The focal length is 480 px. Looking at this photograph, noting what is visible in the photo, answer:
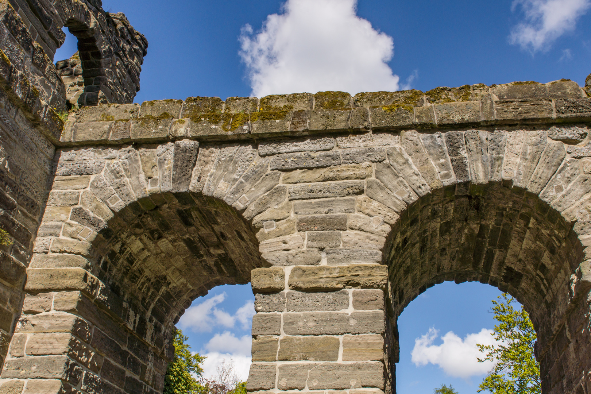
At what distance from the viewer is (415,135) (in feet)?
16.4

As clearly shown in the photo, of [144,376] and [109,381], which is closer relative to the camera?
[109,381]

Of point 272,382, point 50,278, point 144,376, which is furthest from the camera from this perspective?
point 144,376

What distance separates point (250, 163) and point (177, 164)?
31.3 inches

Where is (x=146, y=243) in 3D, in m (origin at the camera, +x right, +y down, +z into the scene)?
(-1.77, 0.55, 5.71)

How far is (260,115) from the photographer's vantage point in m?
5.30

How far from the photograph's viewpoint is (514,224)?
5.19 m

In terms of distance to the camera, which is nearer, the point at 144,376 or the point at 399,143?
the point at 399,143

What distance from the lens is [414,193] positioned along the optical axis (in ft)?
15.5

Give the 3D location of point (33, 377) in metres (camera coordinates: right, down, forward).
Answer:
(-2.34, 1.61, 4.31)

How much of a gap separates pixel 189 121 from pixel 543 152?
3.68 m

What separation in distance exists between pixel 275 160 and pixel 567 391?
3.74 m

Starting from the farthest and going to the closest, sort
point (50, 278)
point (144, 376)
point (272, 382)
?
point (144, 376), point (50, 278), point (272, 382)

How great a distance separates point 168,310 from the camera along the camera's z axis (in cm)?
661

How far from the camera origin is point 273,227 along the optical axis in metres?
4.75

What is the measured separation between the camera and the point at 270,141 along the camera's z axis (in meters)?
5.25

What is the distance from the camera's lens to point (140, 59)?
9094 mm

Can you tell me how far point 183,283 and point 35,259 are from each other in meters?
2.16

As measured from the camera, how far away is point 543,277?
539 centimetres

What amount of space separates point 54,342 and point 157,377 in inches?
85.9

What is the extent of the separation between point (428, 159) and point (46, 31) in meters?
4.70

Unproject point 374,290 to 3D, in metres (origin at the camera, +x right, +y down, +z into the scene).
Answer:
(0.70, 0.83, 4.25)
